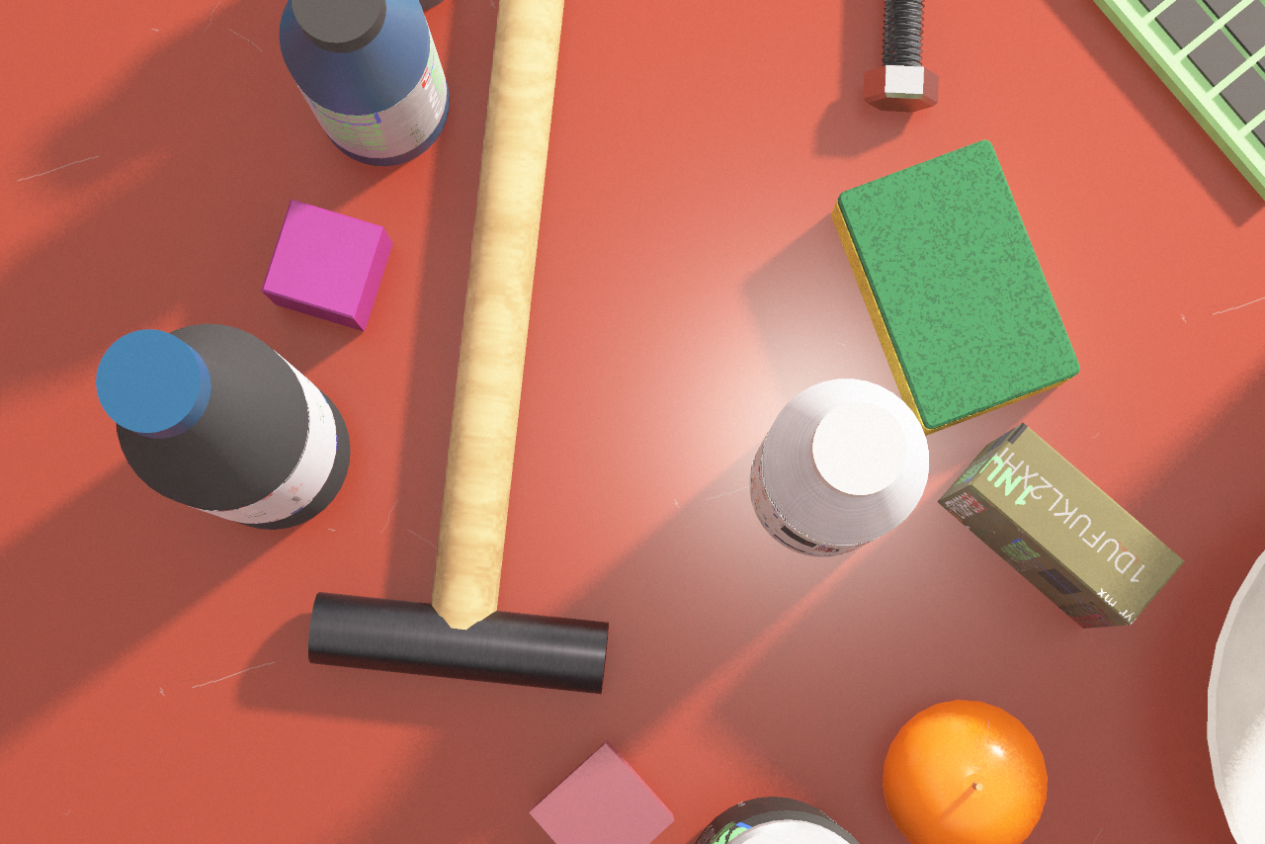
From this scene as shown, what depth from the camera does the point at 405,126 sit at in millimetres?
864

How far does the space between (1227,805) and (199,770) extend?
380mm

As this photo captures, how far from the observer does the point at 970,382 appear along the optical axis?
87.1cm

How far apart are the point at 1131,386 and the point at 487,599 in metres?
0.261

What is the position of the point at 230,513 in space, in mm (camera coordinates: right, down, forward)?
(-137, 31, 801)

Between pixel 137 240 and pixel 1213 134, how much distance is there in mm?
419

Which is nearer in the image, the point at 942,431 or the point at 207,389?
the point at 207,389

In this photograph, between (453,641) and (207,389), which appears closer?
(207,389)

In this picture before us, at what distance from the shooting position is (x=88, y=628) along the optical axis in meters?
0.898

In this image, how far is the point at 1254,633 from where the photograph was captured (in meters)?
0.868

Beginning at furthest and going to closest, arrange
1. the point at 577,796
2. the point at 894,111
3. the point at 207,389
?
the point at 894,111 → the point at 577,796 → the point at 207,389

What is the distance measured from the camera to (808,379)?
2.976 ft

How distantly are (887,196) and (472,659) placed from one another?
23.2cm

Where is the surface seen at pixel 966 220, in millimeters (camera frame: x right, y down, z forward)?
(125, -75, 878)

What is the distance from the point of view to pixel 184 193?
91.5 cm

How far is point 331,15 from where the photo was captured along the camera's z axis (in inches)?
30.50

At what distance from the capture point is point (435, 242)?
2.995 ft

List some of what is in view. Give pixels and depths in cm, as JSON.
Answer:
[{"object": "sponge", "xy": [954, 288], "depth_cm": 87.5}]
